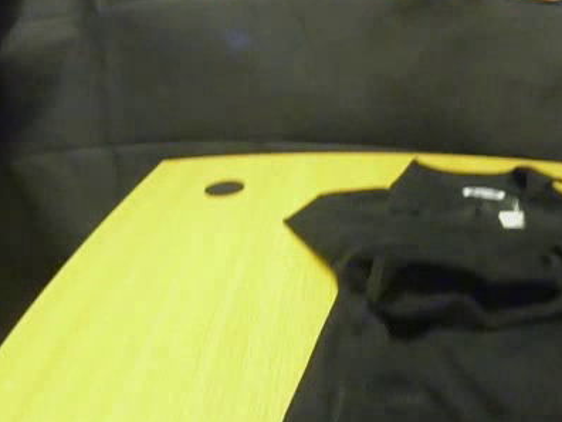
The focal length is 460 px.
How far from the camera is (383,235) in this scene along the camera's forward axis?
381mm

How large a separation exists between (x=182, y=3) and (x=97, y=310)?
65.0 cm

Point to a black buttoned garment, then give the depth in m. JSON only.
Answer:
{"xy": [487, 418], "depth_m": 0.203}

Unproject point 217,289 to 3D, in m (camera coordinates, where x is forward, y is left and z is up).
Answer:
(0.368, 0.054, -0.073)

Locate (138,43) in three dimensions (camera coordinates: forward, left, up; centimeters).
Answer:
(77.3, 26.9, 37.1)

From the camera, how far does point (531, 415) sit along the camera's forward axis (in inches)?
7.79

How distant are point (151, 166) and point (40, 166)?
26.7 centimetres

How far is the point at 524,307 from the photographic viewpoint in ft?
0.918

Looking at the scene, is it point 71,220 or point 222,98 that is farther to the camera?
point 71,220

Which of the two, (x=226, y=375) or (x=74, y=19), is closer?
(x=226, y=375)

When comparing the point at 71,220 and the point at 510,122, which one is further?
the point at 71,220

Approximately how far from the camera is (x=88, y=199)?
92.6 cm

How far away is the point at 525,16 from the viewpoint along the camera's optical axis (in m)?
0.611

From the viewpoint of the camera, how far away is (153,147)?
2.828ft

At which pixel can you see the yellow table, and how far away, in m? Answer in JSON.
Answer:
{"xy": [90, 375], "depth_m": 0.279}

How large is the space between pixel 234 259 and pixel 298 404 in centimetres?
19.9

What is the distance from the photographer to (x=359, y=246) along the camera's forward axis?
0.352 metres

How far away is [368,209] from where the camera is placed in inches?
18.40

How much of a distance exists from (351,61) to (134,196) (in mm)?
432
